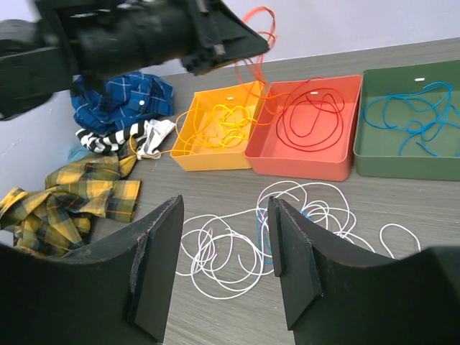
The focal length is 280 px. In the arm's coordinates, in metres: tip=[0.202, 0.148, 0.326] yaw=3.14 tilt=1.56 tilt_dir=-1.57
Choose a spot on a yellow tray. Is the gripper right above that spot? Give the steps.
Yellow tray: pixel (203, 158)
Where the gripper would land: (323, 322)
Offset right in the image ≈ -0.172 m
Offset up in the image ≈ 0.308 m
Image right, in the arm's axes = (cos(yaw), sin(yaw)) = (cos(3.14), sin(3.14)) = (-1.000, 0.002)
Image up, in the arm's axes = (-sin(yaw), cos(yaw)) = (-0.002, -1.000)
Move = offset right × image right + offset up × image up = -0.172 × (-1.000, 0.002) + 0.308 × (-0.002, -1.000) = (0.171, -0.308) m
Target = tip + move = (0.202, 0.148) + (0.171, -0.308) = (0.373, -0.160) m
Length of the move = √(0.171² + (-0.308)²) = 0.352 m
Lined up (within 0.02 m)? 0.352 ≥ 0.02, so no
